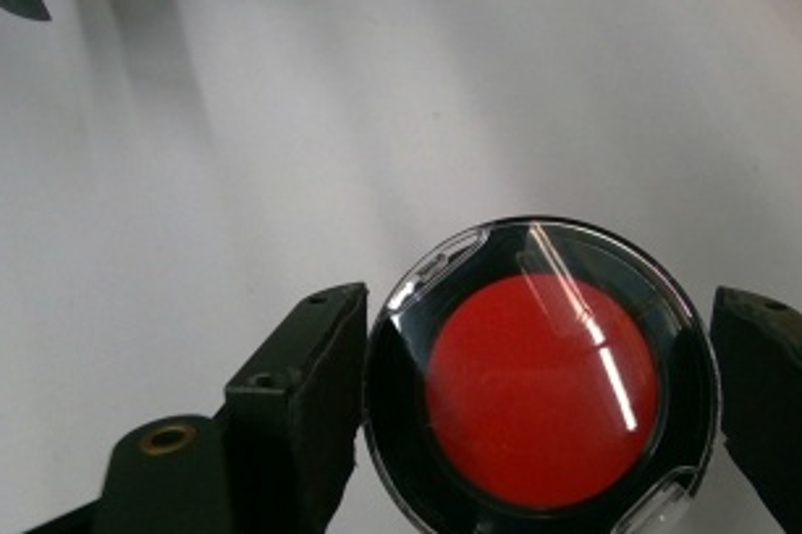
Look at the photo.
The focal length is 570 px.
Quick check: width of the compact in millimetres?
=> 50 mm
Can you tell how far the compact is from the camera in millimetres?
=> 83 mm
